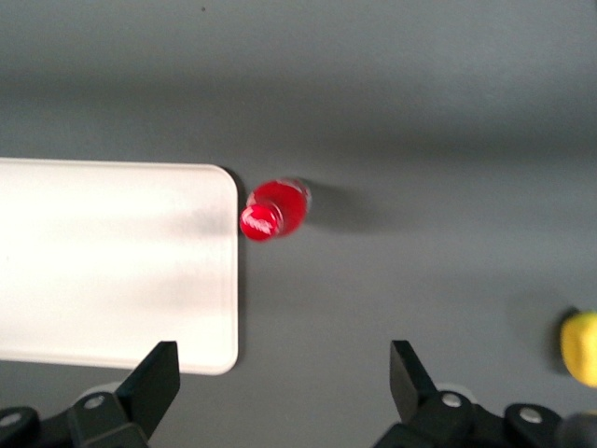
- depth check: the surface at (x=22, y=320) beyond the surface at (x=362, y=86)? (yes/no)
- yes
- the depth at the surface at (x=77, y=117)? Answer in a sentence.
- The surface at (x=77, y=117) has a depth from the camera of 42.5cm.
- Say the depth of the surface at (x=324, y=362). Answer in a sentence.
- The distance between the lens and the surface at (x=324, y=362) is 45.5cm.
